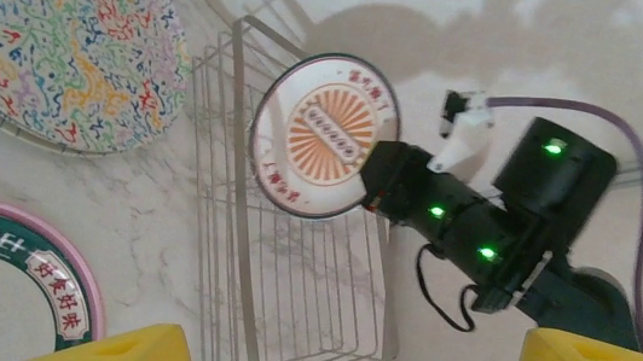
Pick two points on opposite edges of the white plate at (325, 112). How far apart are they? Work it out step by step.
True size ~ 17.7 cm
Opposite edges: (279, 206), (363, 62)
Size in pixels = sqrt((363 - 279)**2 + (206 - 62)**2) = 167 px
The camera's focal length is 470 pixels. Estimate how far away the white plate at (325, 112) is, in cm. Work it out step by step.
Distance from the camera = focal length * true size / size in pixels = 470 * 17.7 / 167 = 49.8 cm
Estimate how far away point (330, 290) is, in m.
0.763
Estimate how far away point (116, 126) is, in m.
0.452
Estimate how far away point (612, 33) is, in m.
0.604
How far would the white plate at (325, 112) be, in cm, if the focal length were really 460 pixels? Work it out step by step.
Distance from the camera = focal length * true size / size in pixels = 460 * 17.7 / 167 = 48.8 cm
